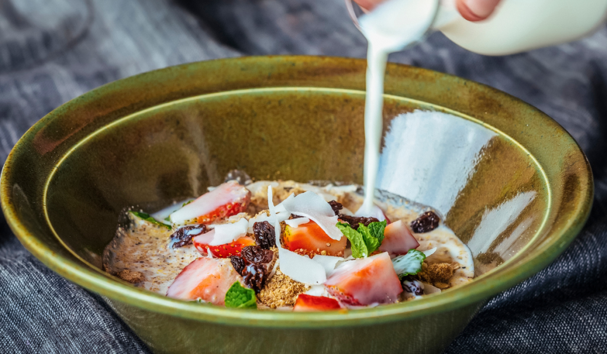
dist the strawberry piece near (365, 281) to the sliced strawberry near (213, 205):
8.3cm
less depth (the sliced strawberry near (213, 205) vs the white coconut shaving near (292, 258)):
the white coconut shaving
the sliced strawberry near (213, 205) actual length:
3.2cm
